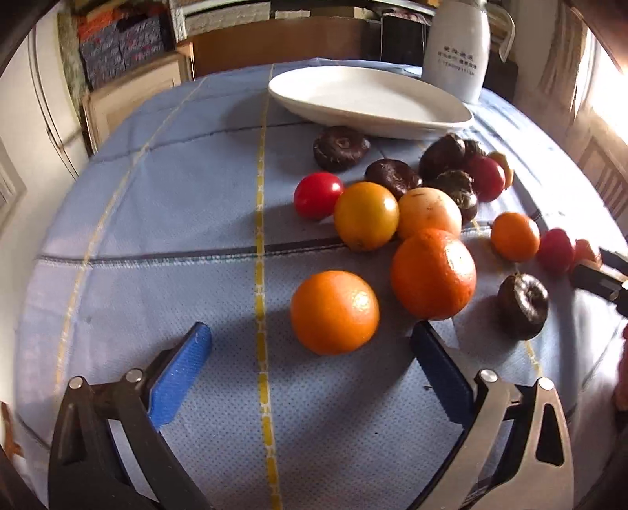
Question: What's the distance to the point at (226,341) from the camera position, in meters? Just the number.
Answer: 0.110

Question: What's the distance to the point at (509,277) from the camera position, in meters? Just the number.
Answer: 0.108

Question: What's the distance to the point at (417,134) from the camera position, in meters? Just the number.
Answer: 0.180

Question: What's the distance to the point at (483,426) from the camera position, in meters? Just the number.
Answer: 0.040

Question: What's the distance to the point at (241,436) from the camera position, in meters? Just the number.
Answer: 0.083

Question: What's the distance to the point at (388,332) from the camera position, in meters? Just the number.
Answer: 0.112

